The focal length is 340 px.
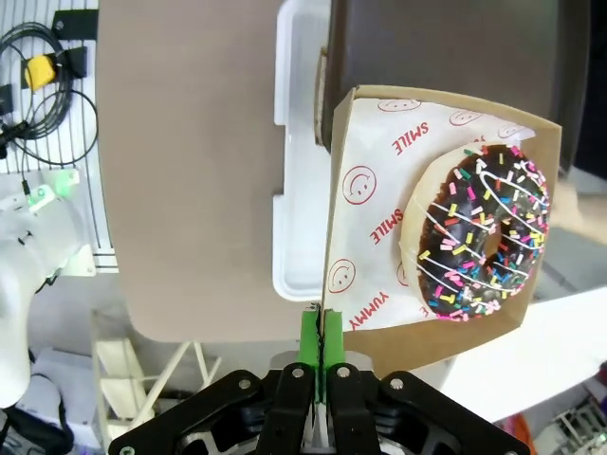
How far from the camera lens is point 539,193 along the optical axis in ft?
0.46

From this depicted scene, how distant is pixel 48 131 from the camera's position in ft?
1.66

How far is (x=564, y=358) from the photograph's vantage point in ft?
3.19

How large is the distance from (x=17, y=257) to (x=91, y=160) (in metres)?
0.24

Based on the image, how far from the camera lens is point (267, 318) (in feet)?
1.98

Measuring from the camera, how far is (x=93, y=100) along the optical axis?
1.666 ft

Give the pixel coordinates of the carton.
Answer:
(408, 349)

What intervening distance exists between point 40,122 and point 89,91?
0.12 meters

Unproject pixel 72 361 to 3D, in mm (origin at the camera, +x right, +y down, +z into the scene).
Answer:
(-1326, 720, 1566)

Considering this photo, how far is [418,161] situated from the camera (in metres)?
0.15

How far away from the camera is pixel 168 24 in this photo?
1.208 feet

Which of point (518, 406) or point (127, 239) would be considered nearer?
point (127, 239)

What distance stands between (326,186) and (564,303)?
0.86 meters

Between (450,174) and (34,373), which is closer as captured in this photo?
(450,174)

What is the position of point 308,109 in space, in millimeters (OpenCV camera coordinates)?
(6, -171, 444)

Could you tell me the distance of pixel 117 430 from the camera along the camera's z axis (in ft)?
3.42

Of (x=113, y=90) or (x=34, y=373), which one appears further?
(x=34, y=373)

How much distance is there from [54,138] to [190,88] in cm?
34.6
